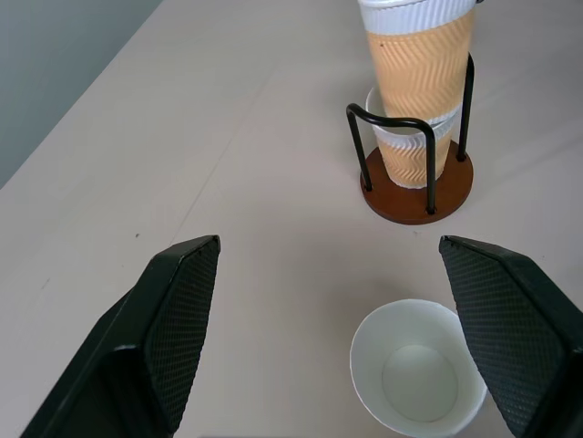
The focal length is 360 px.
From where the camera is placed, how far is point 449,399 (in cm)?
25.1

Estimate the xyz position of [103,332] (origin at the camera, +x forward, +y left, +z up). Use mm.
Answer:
(61, 32, -19)

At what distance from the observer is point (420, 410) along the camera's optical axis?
25.2 centimetres

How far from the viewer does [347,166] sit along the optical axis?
15.53 inches

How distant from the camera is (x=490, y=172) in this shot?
33.5cm

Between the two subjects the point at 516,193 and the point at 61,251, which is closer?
the point at 516,193

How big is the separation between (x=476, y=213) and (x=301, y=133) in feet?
0.721

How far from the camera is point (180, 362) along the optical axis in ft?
0.238

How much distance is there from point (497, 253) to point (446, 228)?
0.856 ft

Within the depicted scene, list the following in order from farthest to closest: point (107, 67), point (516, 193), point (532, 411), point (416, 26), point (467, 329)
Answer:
point (107, 67) > point (516, 193) > point (416, 26) > point (467, 329) > point (532, 411)

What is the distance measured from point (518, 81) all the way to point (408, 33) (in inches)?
9.52

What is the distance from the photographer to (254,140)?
0.465 meters

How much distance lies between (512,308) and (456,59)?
0.666ft

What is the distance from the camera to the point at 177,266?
0.241ft

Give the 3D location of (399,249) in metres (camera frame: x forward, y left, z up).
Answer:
(0.329, -0.099, -0.027)

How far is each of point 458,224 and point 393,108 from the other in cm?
12.8

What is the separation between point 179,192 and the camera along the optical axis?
46.6cm

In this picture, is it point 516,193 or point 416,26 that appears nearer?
point 416,26

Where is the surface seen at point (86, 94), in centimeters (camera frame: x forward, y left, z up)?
(70.0, 40.3, 24.8)

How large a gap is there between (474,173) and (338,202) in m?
0.132

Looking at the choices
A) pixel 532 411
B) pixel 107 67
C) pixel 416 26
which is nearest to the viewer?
pixel 532 411

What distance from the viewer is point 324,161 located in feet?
1.337
